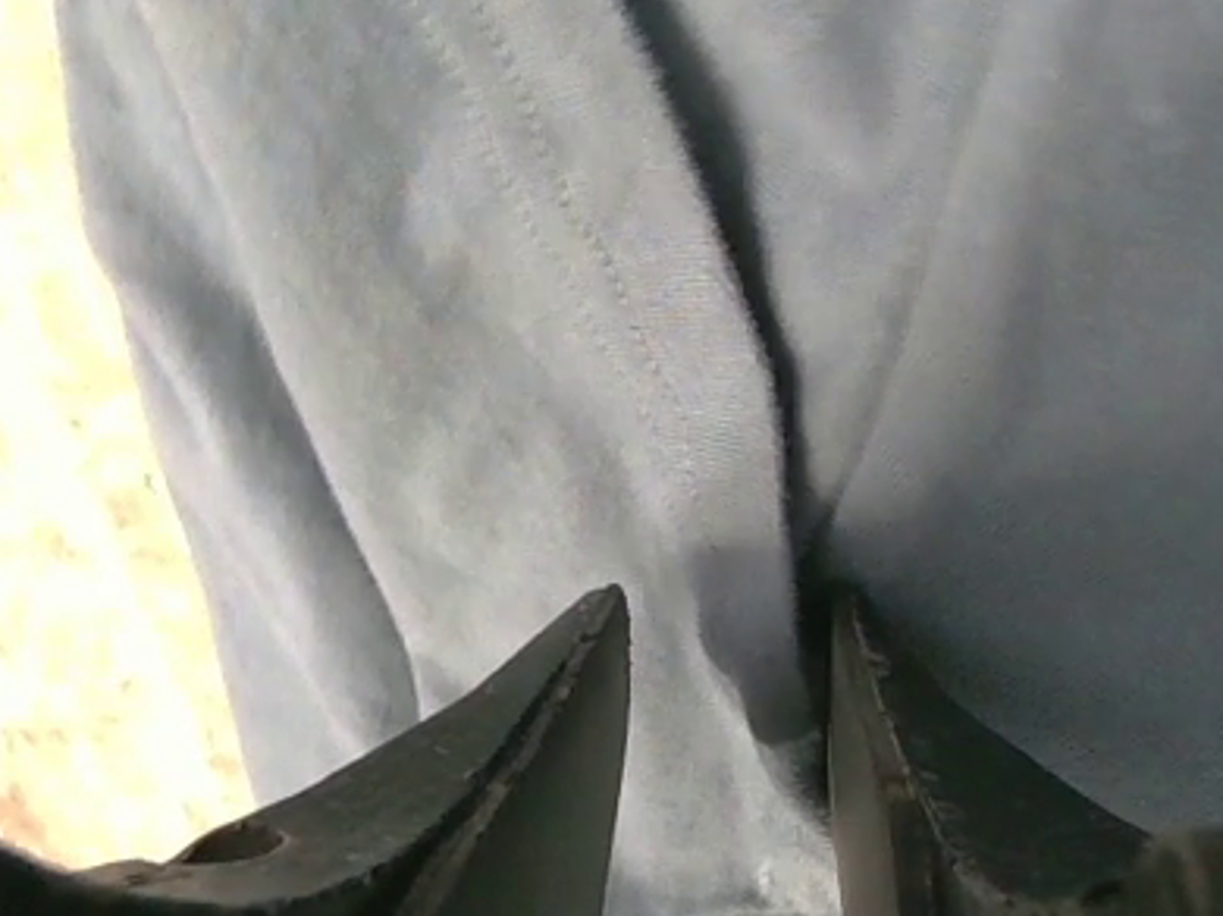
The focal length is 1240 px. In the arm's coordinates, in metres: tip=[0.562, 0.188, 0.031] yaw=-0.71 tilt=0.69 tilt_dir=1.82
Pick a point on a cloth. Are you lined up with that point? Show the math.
Cloth: pixel (1108, 189)
Where the gripper would land, going straight down: (724, 617)
Error right in the image ≈ 0.039 m
Error up in the image ≈ 0.059 m
Image right, in the arm's axes = (cos(yaw), sin(yaw)) = (cos(-0.71), sin(-0.71)) = (0.758, -0.652)
Image up, in the arm's axes = (-sin(yaw), cos(yaw)) = (0.652, 0.758)
Move = error right × image right + error up × image up = 0.039 × (0.758, -0.652) + 0.059 × (0.652, 0.758) = (0.068, 0.019) m
Goal = tip + move = (0.562, 0.188) + (0.068, 0.019) = (0.630, 0.207) m
Distance to move = √(0.068² + 0.019²) = 0.071 m
Lined up (within 0.02 m)? 0.071 ≥ 0.02, so no
